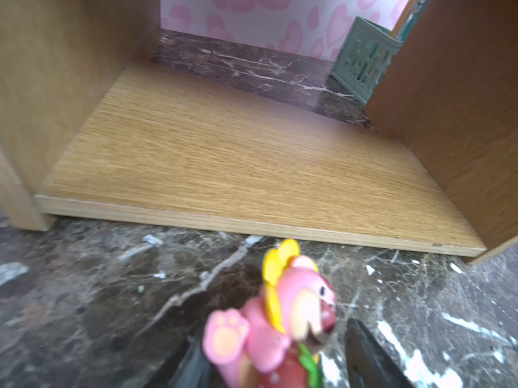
The side of the gripper that the pink bear toy at (250,336) is on is the left.
Looking through the camera, the pink bear toy at (250,336) is about 81 mm away.
